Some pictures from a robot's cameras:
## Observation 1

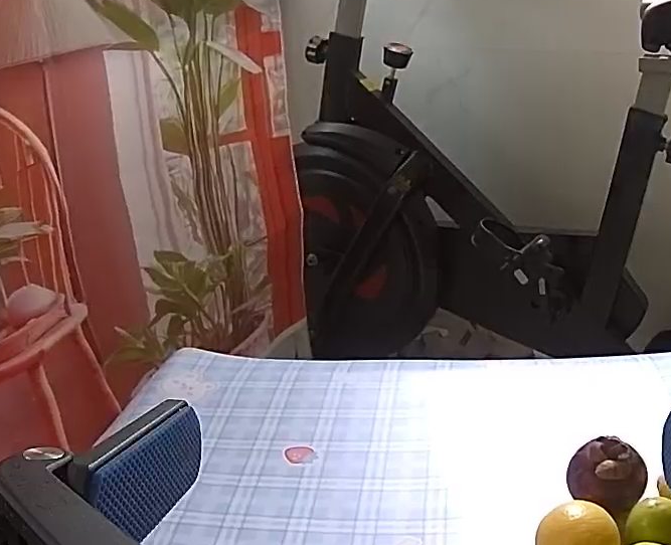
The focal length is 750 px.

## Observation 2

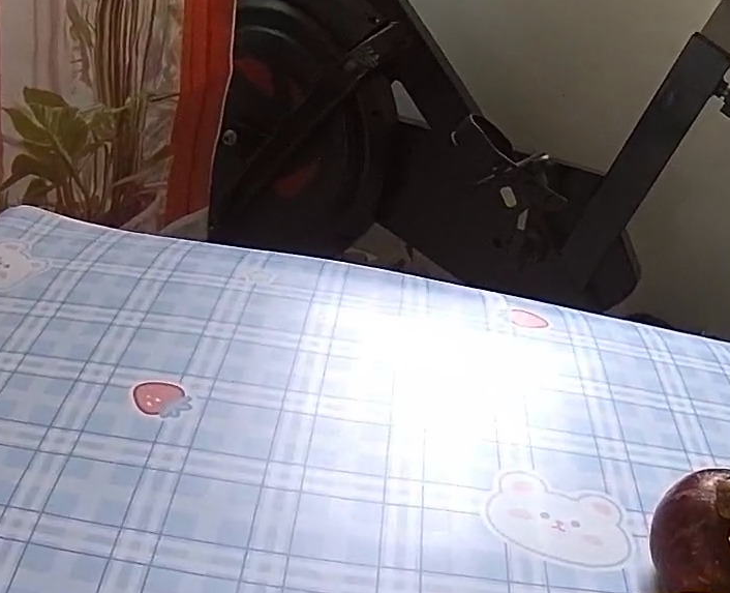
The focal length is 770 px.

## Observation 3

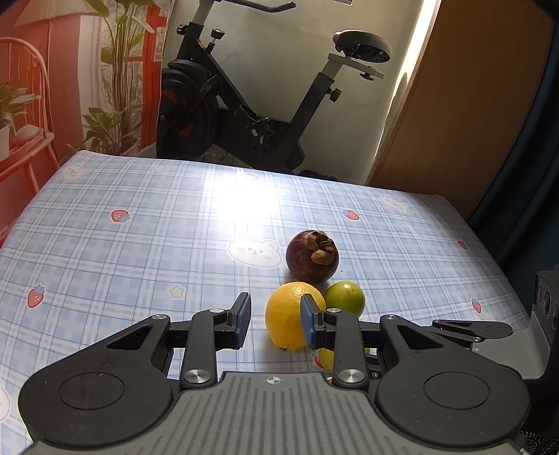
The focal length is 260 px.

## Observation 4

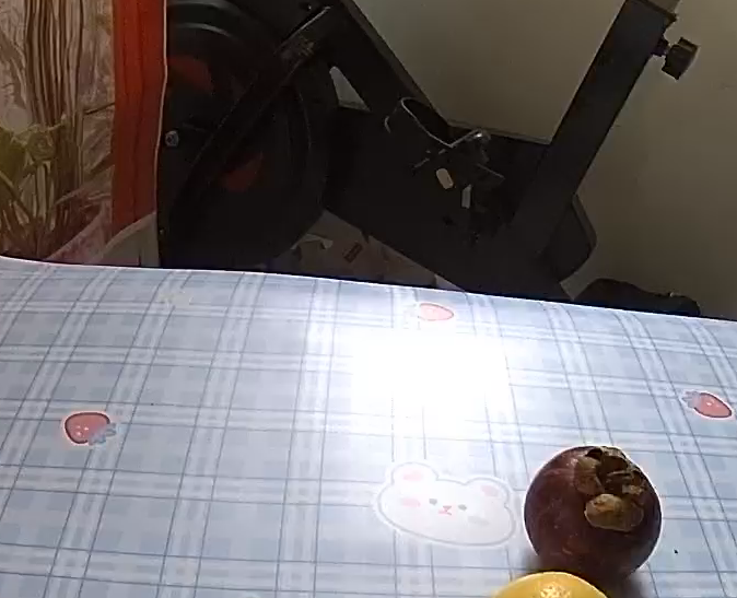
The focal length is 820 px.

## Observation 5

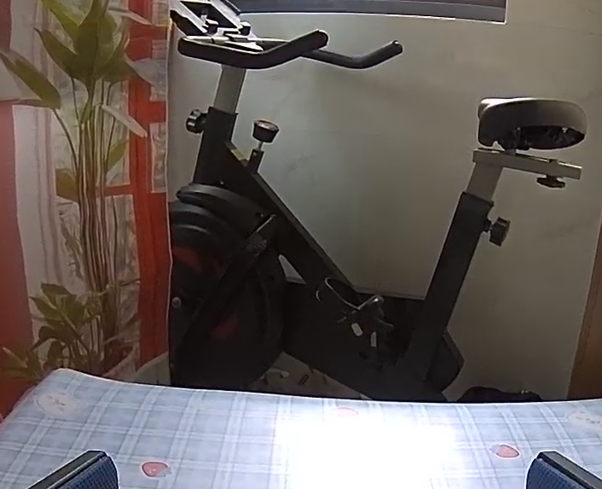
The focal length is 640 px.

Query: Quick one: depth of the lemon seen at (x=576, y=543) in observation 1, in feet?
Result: 1.4
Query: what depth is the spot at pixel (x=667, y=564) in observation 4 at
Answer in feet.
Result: 1.1
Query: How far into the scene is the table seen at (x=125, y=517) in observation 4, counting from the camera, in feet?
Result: 1.2
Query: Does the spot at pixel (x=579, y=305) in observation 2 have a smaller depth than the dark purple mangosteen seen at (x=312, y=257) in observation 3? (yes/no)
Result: no
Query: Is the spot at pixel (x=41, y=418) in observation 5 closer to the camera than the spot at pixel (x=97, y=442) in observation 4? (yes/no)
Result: no
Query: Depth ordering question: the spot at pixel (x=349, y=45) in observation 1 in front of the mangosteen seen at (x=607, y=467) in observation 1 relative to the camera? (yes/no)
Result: no
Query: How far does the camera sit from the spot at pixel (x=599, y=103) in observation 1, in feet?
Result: 4.8
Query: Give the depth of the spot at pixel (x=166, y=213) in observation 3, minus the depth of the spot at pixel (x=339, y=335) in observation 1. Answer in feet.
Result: -4.1
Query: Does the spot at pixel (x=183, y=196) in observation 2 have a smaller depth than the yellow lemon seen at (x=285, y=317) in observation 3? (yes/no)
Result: no
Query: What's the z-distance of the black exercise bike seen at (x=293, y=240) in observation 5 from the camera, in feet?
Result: 4.5
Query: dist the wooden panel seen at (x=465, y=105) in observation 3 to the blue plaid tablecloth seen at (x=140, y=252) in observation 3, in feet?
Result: 2.3
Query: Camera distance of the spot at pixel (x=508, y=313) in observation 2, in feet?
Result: 1.5
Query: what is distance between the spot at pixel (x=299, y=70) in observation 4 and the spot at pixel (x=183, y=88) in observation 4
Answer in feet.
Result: 0.7
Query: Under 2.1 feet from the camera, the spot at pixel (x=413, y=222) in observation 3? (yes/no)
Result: yes
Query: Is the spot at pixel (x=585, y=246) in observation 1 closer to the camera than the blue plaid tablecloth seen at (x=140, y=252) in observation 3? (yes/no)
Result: no
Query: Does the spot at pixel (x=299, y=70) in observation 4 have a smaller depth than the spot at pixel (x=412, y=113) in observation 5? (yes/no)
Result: yes
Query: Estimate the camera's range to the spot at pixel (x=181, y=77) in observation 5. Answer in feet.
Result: 5.5
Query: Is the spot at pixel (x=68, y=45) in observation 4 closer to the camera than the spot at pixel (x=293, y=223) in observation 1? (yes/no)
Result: yes
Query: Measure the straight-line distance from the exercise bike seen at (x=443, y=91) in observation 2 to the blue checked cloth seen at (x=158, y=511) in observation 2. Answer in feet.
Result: 2.9
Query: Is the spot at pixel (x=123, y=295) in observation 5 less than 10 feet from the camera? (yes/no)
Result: yes
